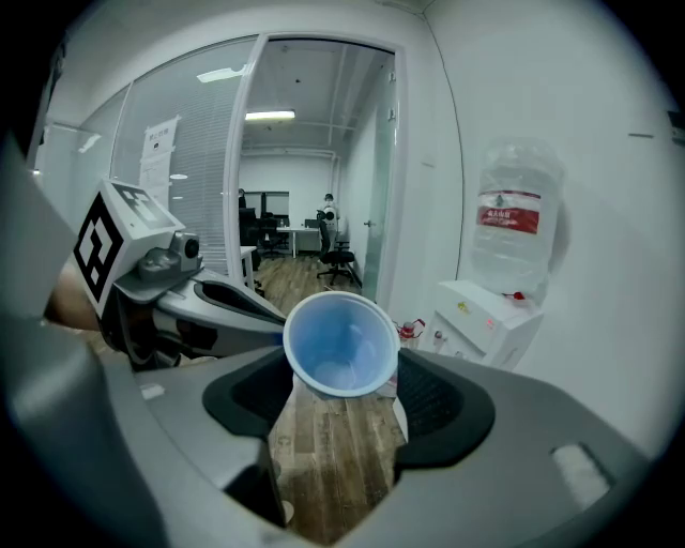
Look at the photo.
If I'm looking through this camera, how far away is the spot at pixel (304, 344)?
10.0 cm

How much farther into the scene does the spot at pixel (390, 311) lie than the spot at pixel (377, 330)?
97.9 cm

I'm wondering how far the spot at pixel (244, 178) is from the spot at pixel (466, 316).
537.8 cm

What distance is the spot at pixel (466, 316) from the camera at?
39.2 cm

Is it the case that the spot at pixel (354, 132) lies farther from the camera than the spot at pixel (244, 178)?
no

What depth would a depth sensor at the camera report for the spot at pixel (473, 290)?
43.2 cm

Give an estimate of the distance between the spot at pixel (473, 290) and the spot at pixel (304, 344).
54.4 cm

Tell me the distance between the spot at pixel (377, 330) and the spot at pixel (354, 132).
408.0 cm

